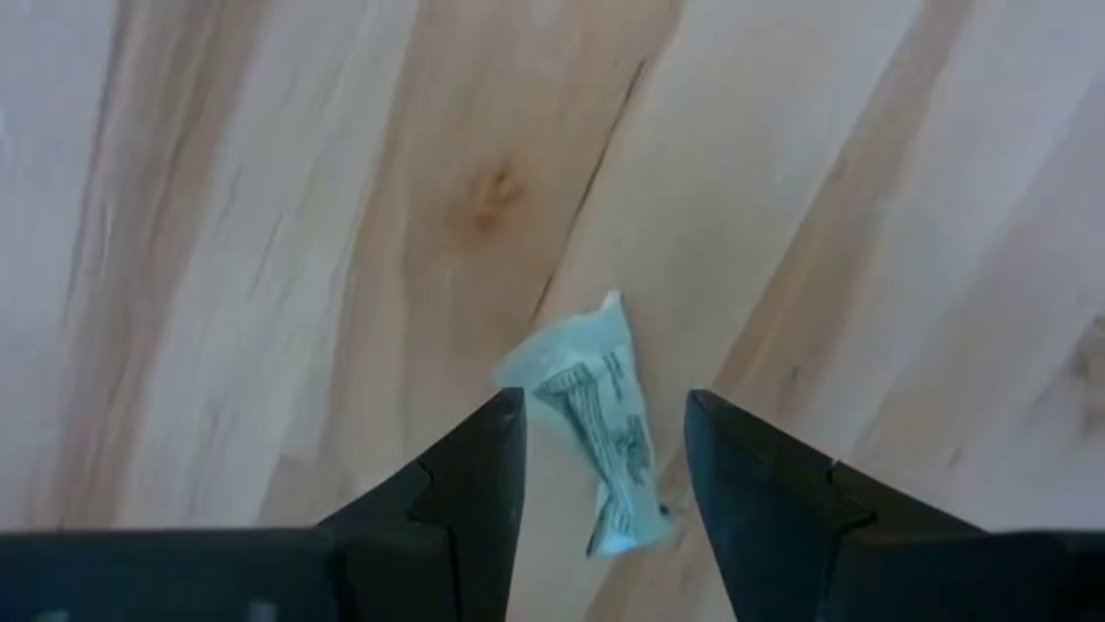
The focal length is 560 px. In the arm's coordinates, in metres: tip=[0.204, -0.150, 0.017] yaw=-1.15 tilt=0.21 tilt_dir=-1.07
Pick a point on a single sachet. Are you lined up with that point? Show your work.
Single sachet: pixel (598, 446)
Where the gripper would land: (589, 382)
Gap right in the picture ≈ 0.002 m
Gap up in the picture ≈ -0.017 m
Picture right, in the arm's axes = (cos(yaw), sin(yaw)) = (cos(-1.15), sin(-1.15)) = (0.408, -0.913)
Picture up, in the arm's axes = (-sin(yaw), cos(yaw)) = (0.913, 0.408)
Move = gap right × picture right + gap up × picture up = 0.002 × (0.408, -0.913) + (-0.017) × (0.913, 0.408) = (-0.015, -0.009) m
Goal = tip + move = (0.204, -0.150) + (-0.015, -0.009) = (0.189, -0.159) m
Distance to move = √((-0.015)² + (-0.009)²) = 0.017 m
Lined up (within 0.02 m)? 0.017 < 0.02, so yes
